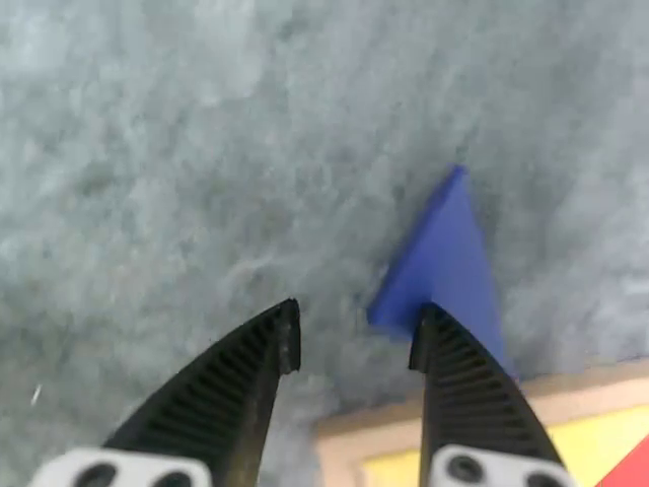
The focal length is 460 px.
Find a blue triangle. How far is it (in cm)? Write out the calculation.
Pixel: (446, 259)
Edges: (379, 291), (490, 269)
Apparent span = sqrt((490 - 379)^2 + (291 - 269)^2) = 113 px
Physical span: about 3.5 cm
Distance = focal length * physical span / apparent span = 460 * 3.5 / 113 = 14.2 cm
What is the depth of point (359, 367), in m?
0.153
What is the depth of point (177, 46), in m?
0.124
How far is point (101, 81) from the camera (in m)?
0.125
